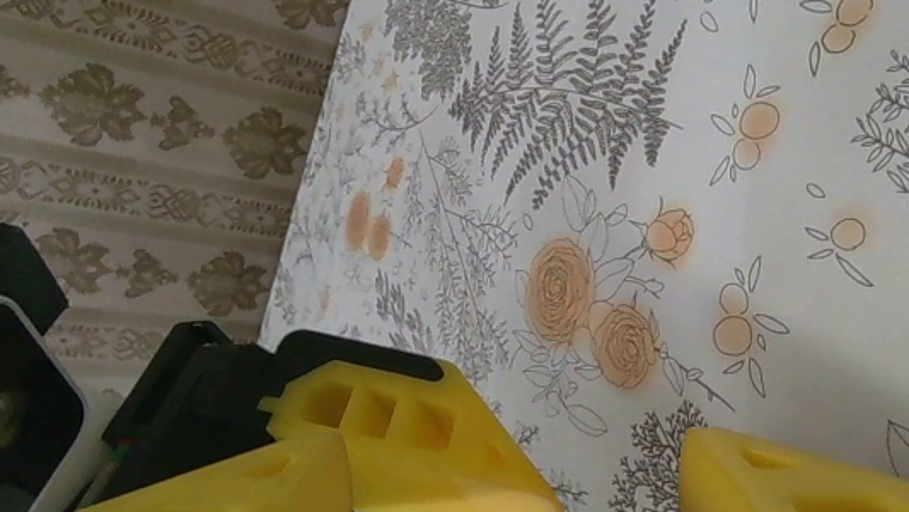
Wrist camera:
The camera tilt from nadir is 61°.
